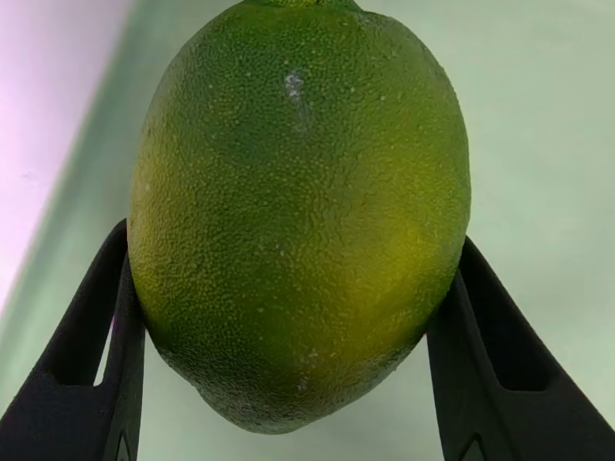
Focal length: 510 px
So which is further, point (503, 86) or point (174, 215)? Point (503, 86)
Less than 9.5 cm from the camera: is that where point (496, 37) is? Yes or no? No
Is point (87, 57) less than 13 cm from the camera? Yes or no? No
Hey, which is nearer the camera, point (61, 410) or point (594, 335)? Point (61, 410)
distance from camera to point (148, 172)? 8.8 cm
